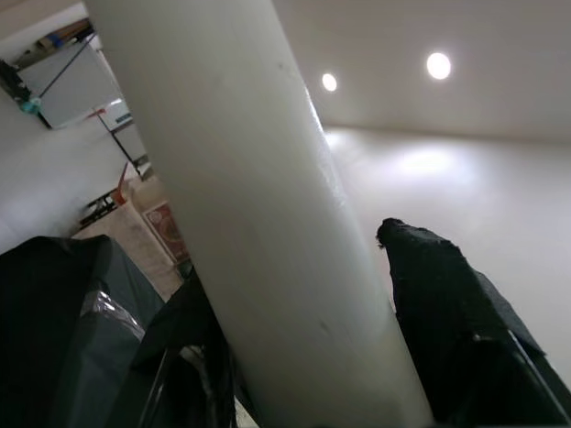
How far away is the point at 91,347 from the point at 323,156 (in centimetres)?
45.0

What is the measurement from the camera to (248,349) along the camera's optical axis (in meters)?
0.064

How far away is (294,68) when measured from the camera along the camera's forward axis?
0.064 m

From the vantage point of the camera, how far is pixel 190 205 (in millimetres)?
62

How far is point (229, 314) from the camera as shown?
0.064 metres

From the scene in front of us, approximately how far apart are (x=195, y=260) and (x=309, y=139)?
0.093ft

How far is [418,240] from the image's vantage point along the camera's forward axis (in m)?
0.080

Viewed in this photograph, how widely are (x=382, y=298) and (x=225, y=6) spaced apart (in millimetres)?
56

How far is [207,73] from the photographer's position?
0.195ft

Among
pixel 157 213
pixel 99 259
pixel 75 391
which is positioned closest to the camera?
pixel 75 391

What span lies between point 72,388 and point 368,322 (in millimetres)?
393

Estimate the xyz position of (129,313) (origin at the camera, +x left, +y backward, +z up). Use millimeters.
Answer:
(238, -567, -152)

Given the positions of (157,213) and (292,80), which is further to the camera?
(157,213)

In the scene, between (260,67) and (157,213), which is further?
(157,213)

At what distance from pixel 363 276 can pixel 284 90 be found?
0.034 m

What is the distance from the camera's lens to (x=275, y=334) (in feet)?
0.201

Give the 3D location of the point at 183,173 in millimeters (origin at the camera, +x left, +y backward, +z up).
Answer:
(17, -62, 7)

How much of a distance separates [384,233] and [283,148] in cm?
5.0

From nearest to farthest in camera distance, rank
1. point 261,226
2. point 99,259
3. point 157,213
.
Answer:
point 261,226, point 99,259, point 157,213

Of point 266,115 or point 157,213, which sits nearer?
point 266,115

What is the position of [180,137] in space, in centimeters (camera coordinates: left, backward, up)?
(1.7, -6.1, 1.3)

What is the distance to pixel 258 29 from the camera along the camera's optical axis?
6.0 cm

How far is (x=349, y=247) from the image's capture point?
62 millimetres
